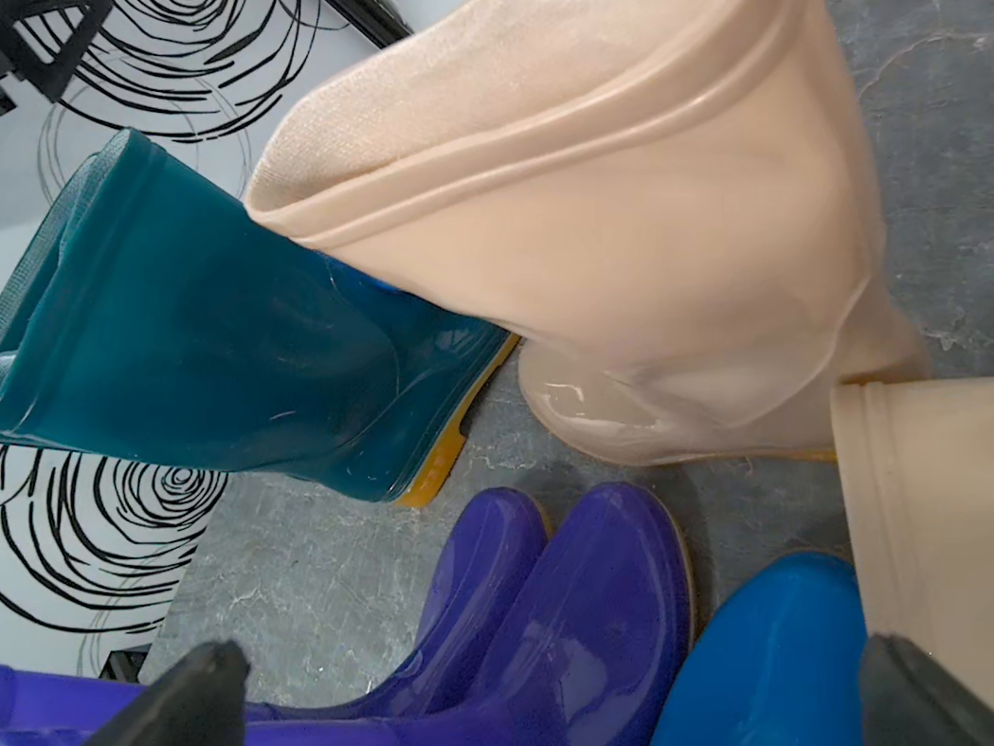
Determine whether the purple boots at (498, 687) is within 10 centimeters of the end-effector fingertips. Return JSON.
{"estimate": false}

